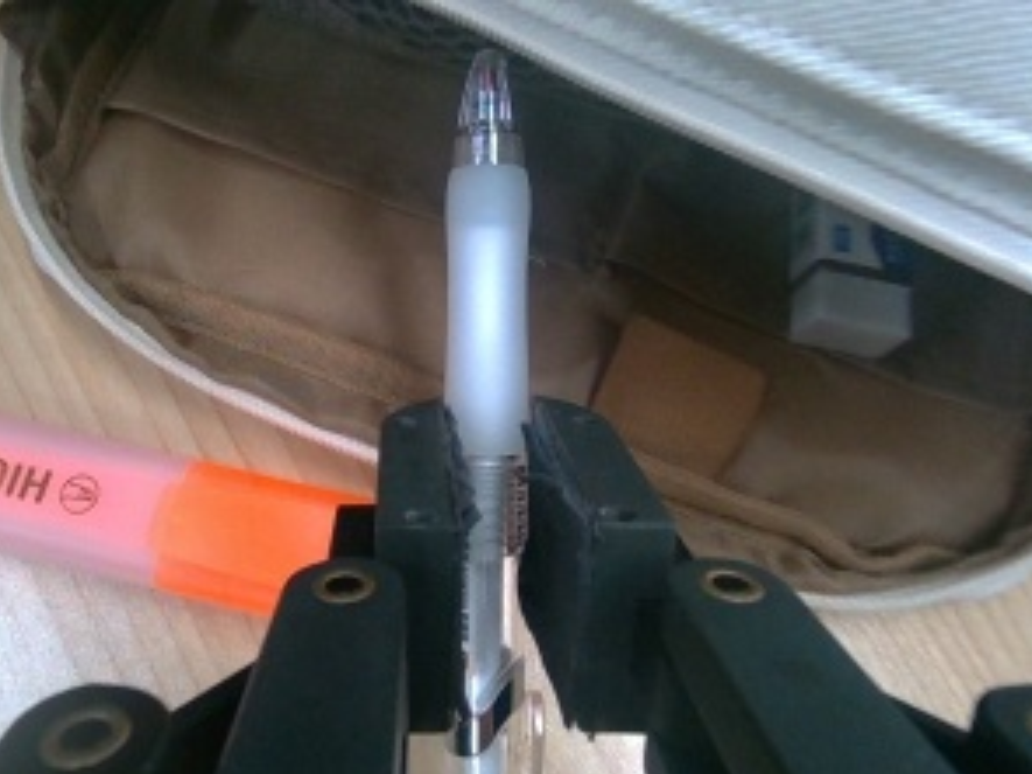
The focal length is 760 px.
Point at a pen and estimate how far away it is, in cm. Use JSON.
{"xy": [488, 204], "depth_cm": 9.9}
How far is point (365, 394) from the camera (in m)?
0.145
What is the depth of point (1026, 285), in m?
0.081
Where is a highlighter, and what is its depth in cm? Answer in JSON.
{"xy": [197, 530], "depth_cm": 13.1}
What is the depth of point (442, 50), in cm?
16.7
